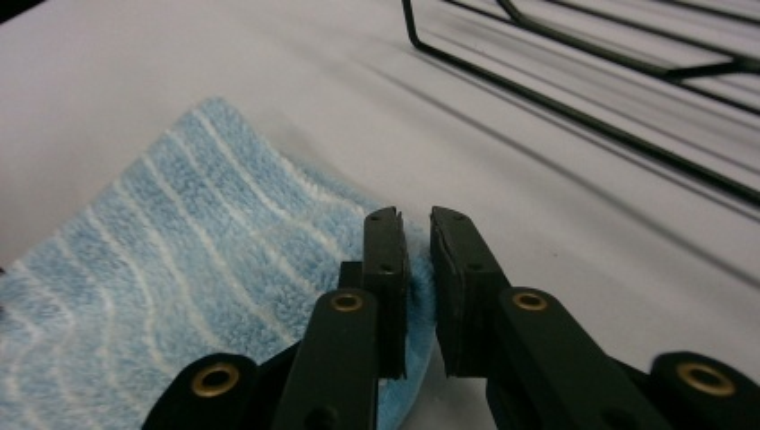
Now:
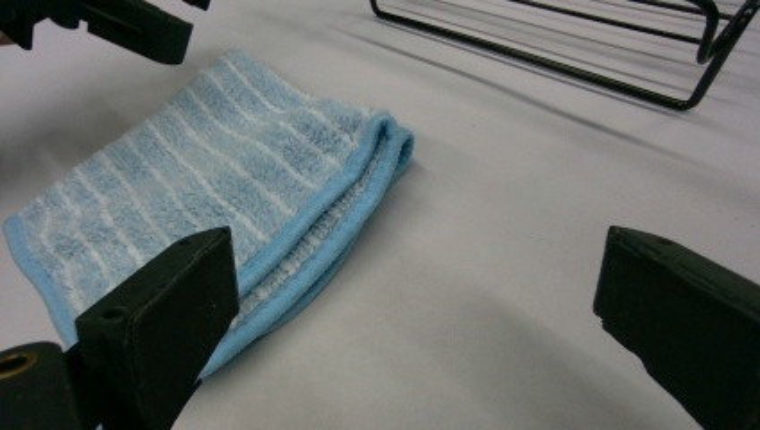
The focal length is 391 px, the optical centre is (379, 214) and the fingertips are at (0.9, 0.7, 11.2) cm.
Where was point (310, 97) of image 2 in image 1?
[320, 195]
